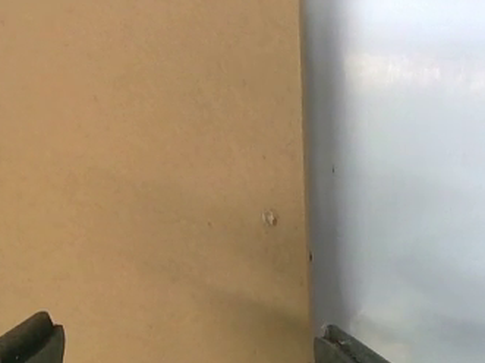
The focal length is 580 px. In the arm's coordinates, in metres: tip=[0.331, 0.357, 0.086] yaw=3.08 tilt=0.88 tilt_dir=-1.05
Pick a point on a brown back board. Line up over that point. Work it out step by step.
Brown back board: pixel (72, 78)
Going straight down, the gripper lands at: (275, 301)
Error right in the image ≈ -0.089 m
Error up in the image ≈ 0.080 m
Image right, in the arm's axes = (cos(yaw), sin(yaw)) = (cos(3.08), sin(3.08)) = (-0.998, 0.062)
Image up, in the arm's axes = (-sin(yaw), cos(yaw)) = (-0.062, -0.998)
Move = error right · image right + error up · image up = -0.089 · (-0.998, 0.062) + 0.080 · (-0.062, -0.998) = (0.084, -0.085) m
Goal = tip + move = (0.331, 0.357) + (0.084, -0.085) = (0.415, 0.272) m
Length of the move = √(0.084² + (-0.085)²) = 0.120 m
Lined up to begin with (within 0.02 m)? 0.120 ≥ 0.02, so no
